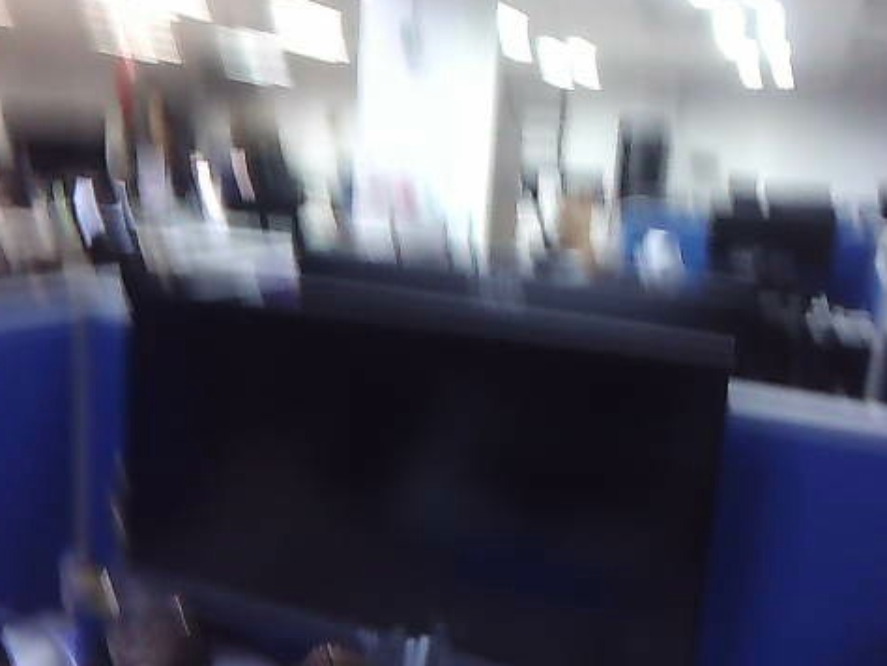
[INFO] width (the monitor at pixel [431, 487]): 33.0 cm
